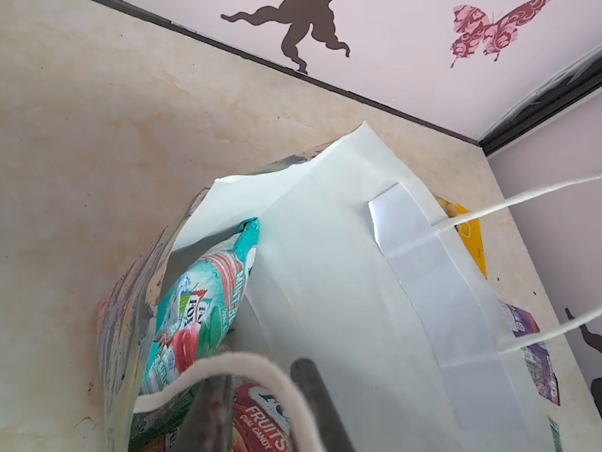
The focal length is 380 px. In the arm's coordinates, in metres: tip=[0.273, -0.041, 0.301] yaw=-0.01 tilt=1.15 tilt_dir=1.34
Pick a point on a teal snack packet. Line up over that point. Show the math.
Teal snack packet: pixel (209, 295)
Going straight down, the gripper lands at: (256, 390)
Error right in the image ≈ 0.044 m (measured in the arm's xy plane; from this camera angle, the point appears left of the landing spot)
Error up in the image ≈ 0.082 m
Image right, in the arm's axes = (cos(yaw), sin(yaw)) = (cos(-0.01), sin(-0.01)) = (1.000, -0.010)
Image up, in the arm's axes = (-sin(yaw), cos(yaw)) = (0.010, 1.000)
Move = error right × image right + error up × image up = 0.044 × (1.000, -0.010) + 0.082 × (0.010, 1.000) = (0.045, 0.082) m
Target = tip + move = (0.273, -0.041) + (0.045, 0.082) = (0.318, 0.041) m
Distance to move = √(0.045² + 0.082²) = 0.094 m
Lined up already (within 0.02 m)? 0.094 ≥ 0.02, so no
